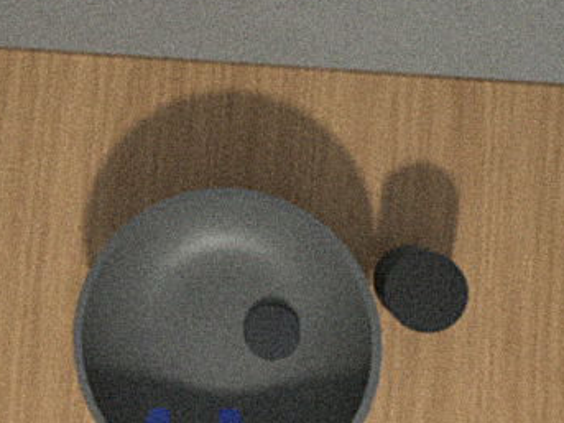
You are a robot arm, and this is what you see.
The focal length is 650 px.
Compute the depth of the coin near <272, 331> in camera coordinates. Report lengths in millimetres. 232 millimetres
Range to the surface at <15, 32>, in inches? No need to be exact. 43 inches
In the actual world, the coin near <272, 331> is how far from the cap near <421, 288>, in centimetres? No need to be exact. 5 centimetres
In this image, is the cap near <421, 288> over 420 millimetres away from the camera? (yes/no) no
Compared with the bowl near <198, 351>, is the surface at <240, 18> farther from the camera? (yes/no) yes
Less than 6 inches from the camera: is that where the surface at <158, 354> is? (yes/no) no
